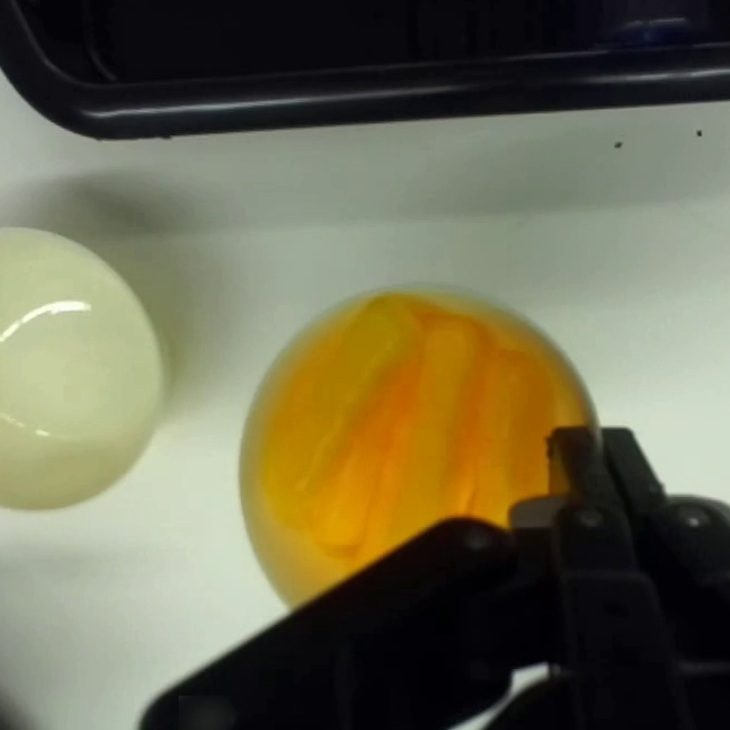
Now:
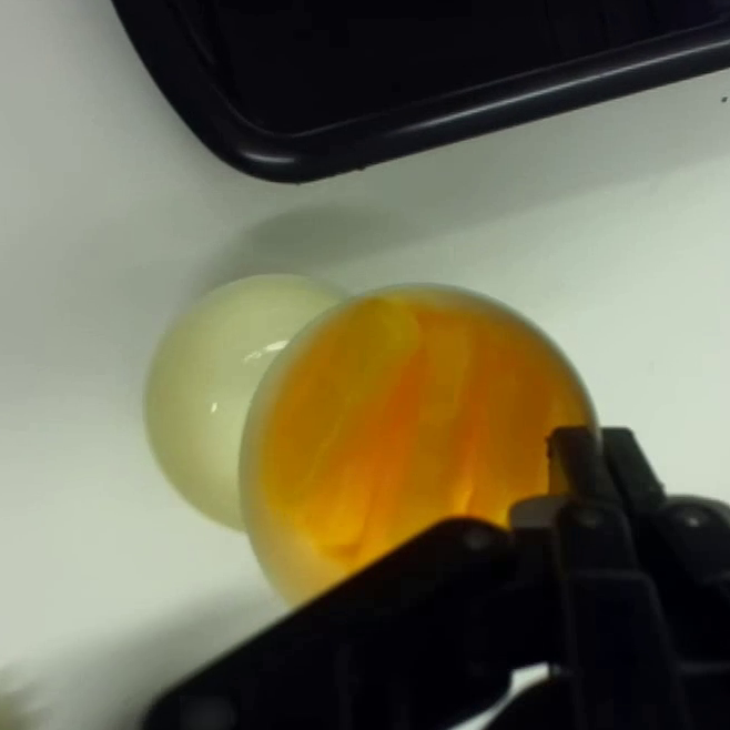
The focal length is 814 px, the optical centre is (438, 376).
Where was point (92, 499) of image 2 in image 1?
out of view
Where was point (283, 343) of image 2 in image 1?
[51, 303]
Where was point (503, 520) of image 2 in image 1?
moved
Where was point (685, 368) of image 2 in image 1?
hidden
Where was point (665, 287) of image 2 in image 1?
hidden
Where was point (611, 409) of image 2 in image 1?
hidden
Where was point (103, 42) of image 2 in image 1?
out of view
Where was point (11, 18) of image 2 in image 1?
out of view
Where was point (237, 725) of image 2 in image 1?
on the gripper
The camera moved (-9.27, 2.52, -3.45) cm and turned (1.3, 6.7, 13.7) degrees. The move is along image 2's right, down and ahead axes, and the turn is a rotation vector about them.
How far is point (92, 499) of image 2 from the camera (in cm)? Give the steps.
Match in image 1: out of view, so can't triangulate
Estimated depth ~ 28.9 cm
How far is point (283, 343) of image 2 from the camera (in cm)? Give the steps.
Match in image 1: (51, 303)
Lens distortion: small
Corrected for the turn = (51, 303) rotated by (-1.3, -6.7, -13.7) degrees = (-77, 429)
Disparity in x = -77 - 283 = -360 px
Pixels from centre = -77 - 438 = -515 px
Depth = (focal length * move right - pixels from centre * move ahead) / disparity = (814 * (-9.27) - (-515) * (-3.45)) / (-360) = (-7545.78 - 1776.75) / (-360) = -9322.53 / (-360) = 25.9 cm
